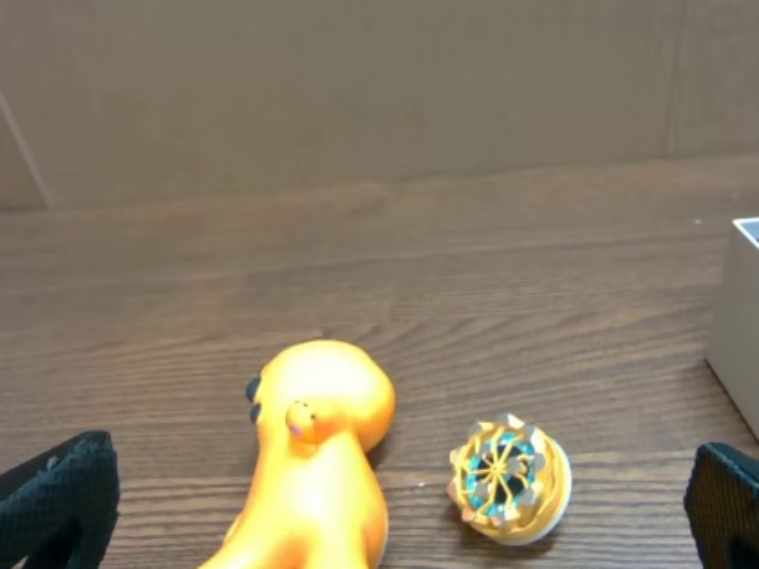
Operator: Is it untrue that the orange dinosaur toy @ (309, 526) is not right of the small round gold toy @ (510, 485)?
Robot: no
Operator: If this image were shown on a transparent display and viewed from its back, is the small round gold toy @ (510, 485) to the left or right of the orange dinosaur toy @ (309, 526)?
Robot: left
